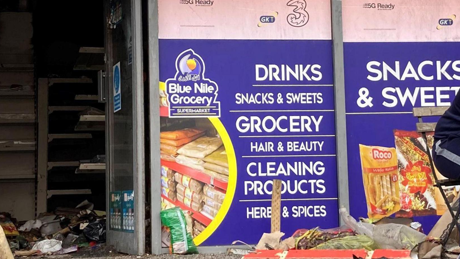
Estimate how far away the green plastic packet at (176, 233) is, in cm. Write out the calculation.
Edges: (169, 208), (186, 253)
Real span ≈ 35.8 cm
Apparent span = √((186 - 169)² + (253 - 208)²) = 48 px
Focal length ≈ 930 px
Depth = focal length · real span / apparent span = 930 · 35.8 / 48 = 693.6 cm
